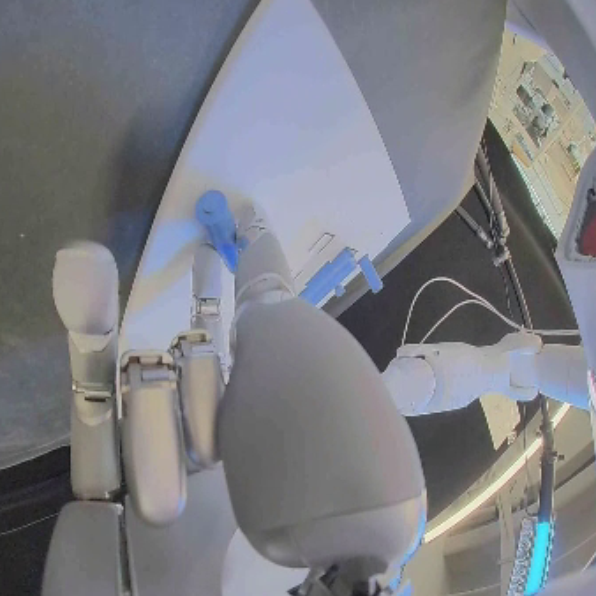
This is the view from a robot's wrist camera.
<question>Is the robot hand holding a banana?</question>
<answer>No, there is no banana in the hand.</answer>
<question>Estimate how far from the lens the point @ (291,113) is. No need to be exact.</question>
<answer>9 cm</answer>
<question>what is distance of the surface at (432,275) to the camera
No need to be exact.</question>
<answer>74 cm</answer>
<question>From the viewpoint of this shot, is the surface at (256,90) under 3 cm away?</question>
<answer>nope</answer>
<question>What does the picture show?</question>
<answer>A pale robot hand pinches a blue cylindrical object above a white surface, with another blue piece nearby and cables and a bright strip in the background.</answer>
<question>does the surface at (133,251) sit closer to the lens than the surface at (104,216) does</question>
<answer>nope</answer>
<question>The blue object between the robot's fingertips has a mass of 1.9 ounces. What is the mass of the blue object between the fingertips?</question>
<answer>1.9 ounces</answer>
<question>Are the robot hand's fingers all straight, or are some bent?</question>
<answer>Some of the fingers are bent.</answer>
